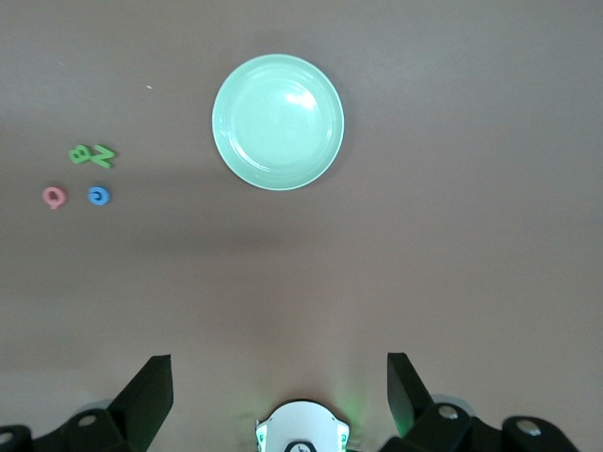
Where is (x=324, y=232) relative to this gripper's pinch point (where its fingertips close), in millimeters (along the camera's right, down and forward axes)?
(46, -52, 459)

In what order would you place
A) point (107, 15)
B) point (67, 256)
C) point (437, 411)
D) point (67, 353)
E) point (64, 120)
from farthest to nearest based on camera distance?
point (67, 353) > point (67, 256) > point (64, 120) > point (107, 15) > point (437, 411)

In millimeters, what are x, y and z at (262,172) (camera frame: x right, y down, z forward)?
(-66, -88, 585)

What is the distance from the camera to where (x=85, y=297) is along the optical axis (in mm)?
670

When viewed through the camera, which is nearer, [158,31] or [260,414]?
[158,31]

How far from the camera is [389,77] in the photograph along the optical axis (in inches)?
21.59

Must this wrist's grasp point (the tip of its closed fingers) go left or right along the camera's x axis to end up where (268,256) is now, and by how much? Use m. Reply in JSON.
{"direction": "left", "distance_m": 0.050}

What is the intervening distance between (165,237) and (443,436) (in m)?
0.606

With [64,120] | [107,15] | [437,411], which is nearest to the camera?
[437,411]

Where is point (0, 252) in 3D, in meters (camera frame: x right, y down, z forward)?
(-0.543, 0.045, 0.647)

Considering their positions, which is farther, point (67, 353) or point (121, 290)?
point (67, 353)

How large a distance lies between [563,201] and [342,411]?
1.849 ft

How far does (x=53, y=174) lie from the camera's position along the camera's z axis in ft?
1.976

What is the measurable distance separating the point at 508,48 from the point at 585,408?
704 mm

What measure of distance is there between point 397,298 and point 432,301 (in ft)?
0.217

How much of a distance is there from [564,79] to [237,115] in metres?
0.498

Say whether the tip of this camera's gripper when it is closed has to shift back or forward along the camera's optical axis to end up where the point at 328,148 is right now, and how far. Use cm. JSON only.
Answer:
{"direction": "forward", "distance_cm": 40.7}

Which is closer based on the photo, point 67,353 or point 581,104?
point 581,104

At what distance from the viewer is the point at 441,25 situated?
1.725 feet

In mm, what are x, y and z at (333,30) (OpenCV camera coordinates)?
(43, -289, 531)

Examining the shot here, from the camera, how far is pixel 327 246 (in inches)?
24.84

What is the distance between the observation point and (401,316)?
66.9 centimetres

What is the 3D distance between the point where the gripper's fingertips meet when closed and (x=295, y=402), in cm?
63.0

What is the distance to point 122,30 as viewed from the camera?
1.756 feet

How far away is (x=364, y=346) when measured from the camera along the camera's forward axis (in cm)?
68.9

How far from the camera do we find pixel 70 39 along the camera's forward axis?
1.771 ft

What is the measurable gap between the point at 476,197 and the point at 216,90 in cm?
45.1
